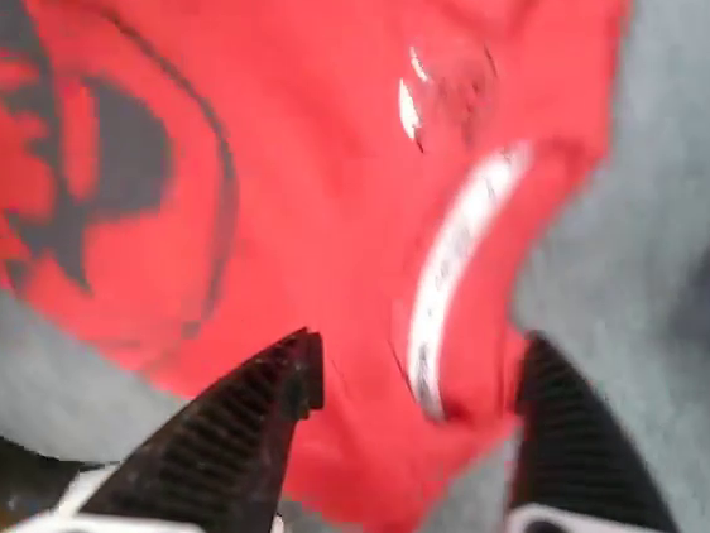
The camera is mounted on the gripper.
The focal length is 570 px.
nearest pick (the point at column 71, row 130, the point at column 575, row 480) ... point at column 575, row 480
distance the point at column 488, row 503 to the point at column 71, row 130 (centimetres) ... 20
camera range to the point at column 607, row 212 (centimetres) ... 18
